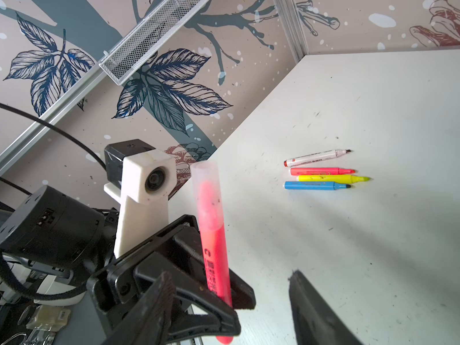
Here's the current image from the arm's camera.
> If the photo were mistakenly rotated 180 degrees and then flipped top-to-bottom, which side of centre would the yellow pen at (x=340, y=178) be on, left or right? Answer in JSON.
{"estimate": "left"}
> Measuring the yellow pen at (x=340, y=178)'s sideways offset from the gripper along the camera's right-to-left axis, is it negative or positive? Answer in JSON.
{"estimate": "negative"}
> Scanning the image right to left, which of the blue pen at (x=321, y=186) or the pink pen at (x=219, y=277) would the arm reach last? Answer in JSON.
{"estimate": "the pink pen"}
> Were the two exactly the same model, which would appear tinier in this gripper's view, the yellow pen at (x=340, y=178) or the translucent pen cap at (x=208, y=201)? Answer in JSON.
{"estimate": "the yellow pen"}
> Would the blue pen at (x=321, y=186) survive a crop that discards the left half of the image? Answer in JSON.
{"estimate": "yes"}
